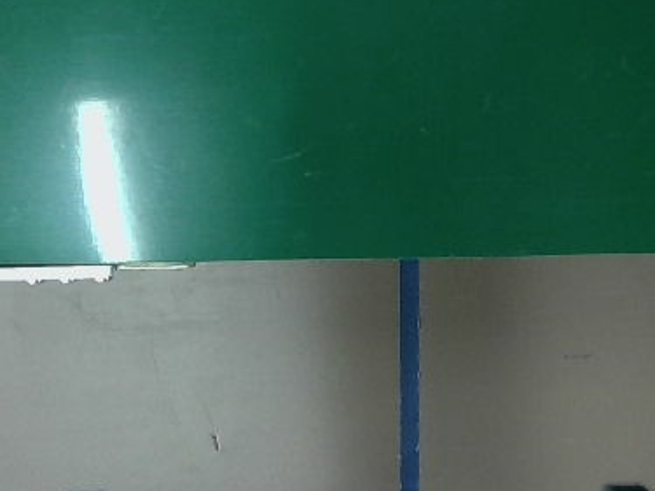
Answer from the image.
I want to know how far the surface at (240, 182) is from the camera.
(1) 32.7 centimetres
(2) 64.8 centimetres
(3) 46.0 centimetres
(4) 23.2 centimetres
1
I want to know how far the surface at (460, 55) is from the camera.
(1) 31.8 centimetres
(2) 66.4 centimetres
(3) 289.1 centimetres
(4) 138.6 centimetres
1
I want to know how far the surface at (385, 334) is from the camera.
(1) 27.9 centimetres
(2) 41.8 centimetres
2
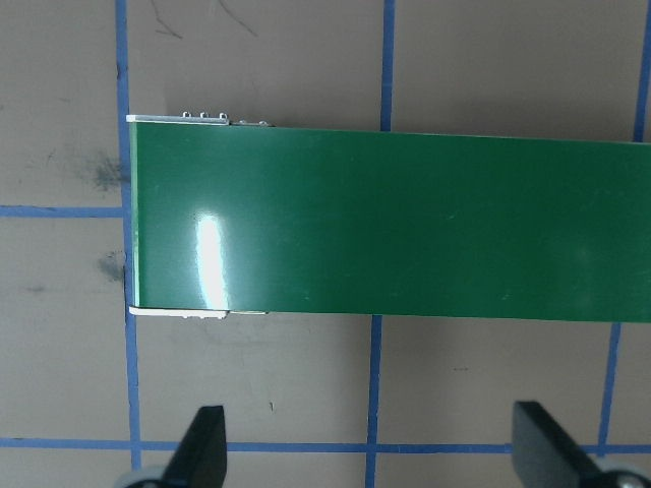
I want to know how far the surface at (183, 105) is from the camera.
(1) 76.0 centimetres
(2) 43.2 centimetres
2
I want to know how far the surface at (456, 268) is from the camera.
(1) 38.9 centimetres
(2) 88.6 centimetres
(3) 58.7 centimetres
1
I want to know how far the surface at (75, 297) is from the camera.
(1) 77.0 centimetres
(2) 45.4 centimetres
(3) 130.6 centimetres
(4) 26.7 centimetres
2
